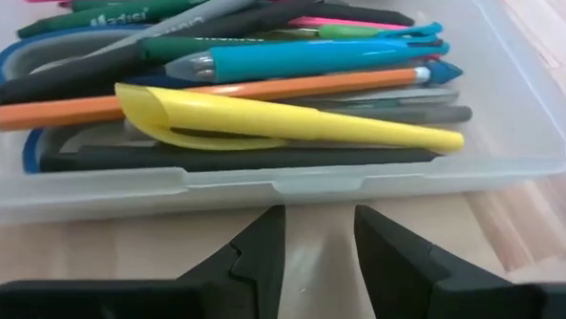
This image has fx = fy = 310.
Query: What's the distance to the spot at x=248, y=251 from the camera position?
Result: The depth is 7.0 centimetres.
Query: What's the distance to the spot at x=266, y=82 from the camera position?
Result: The depth is 12.0 centimetres.
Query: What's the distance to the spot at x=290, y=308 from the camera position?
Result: The depth is 10.7 centimetres.
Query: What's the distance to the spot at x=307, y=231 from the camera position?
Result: The depth is 12.4 centimetres.
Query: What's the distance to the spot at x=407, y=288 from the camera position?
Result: The depth is 6.7 centimetres.
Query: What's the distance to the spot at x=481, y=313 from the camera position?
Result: The depth is 4.4 centimetres.
